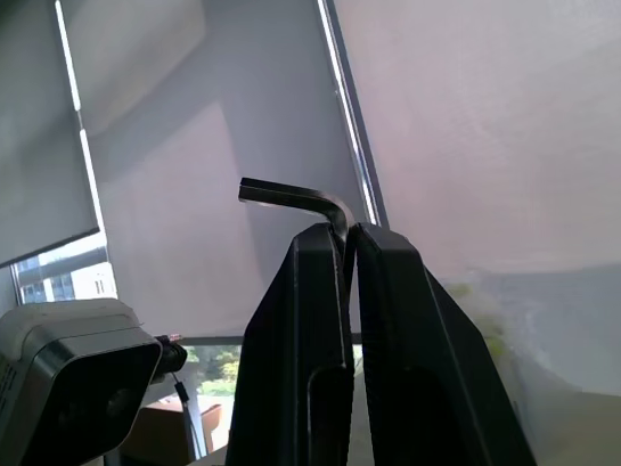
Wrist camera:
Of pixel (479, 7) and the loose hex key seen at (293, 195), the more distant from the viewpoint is pixel (479, 7).
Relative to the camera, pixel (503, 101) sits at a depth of 73 cm.
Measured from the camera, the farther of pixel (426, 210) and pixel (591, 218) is pixel (426, 210).
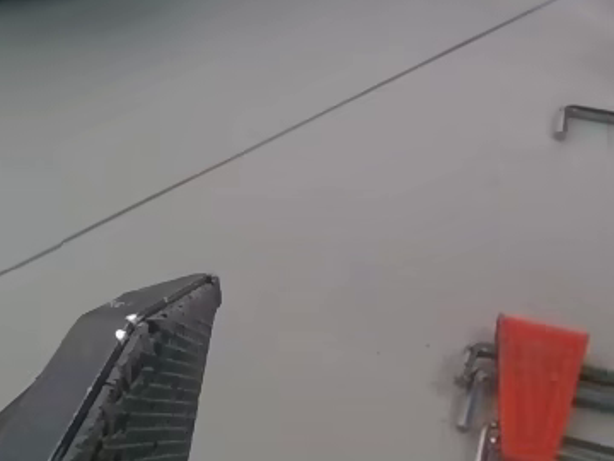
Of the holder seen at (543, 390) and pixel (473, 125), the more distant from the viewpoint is pixel (473, 125).
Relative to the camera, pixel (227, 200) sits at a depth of 26 cm.
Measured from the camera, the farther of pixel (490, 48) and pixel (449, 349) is pixel (490, 48).
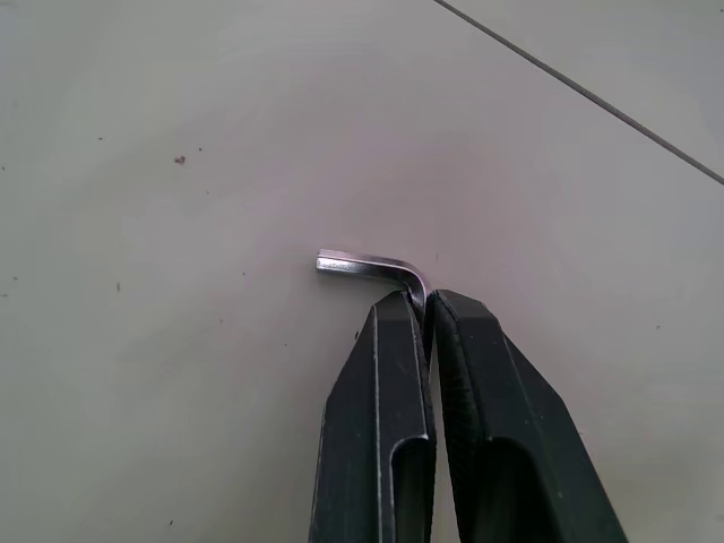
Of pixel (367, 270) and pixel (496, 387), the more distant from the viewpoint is pixel (367, 270).
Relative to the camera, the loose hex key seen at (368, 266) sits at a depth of 10 cm.
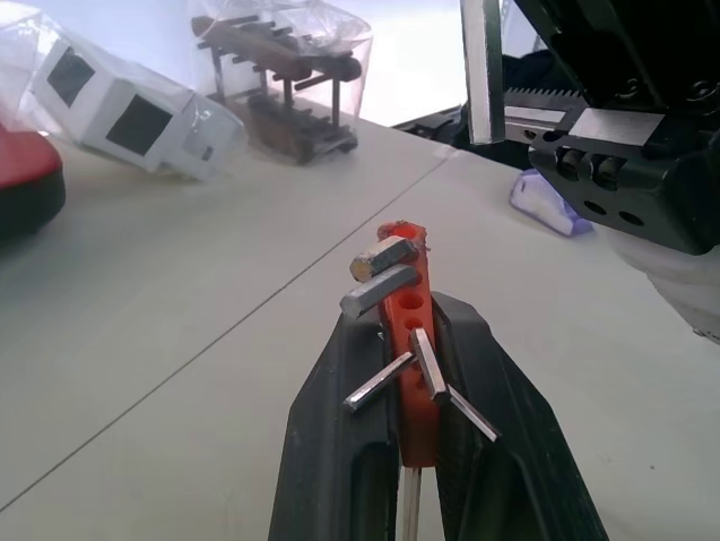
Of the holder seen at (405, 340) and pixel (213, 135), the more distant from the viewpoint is pixel (213, 135).
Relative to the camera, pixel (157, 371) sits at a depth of 27 cm.
